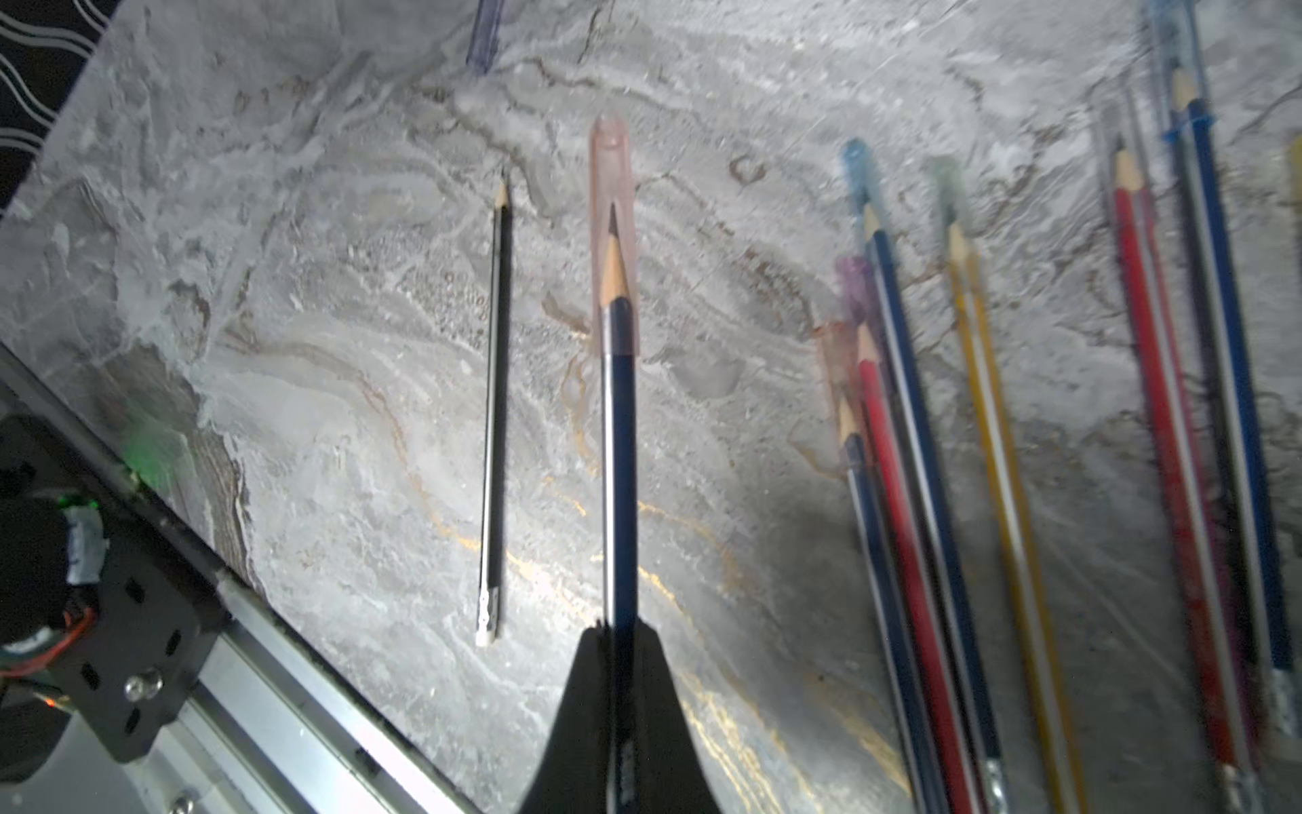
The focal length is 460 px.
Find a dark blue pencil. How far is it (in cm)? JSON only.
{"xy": [621, 457], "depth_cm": 9.1}
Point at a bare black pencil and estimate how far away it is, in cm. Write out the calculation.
Pixel: (494, 415)
Edge pixels: (488, 644), (506, 178)
Apparent size = √((506 - 488)² + (644 - 178)²) = 466 px
Real size ≈ 18.5 cm
Distance from the camera = focal length × real size / apparent size = 460 × 18.5 / 466 = 18.3 cm
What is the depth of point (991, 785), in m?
0.130
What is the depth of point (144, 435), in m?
0.244
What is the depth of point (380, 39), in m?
0.249
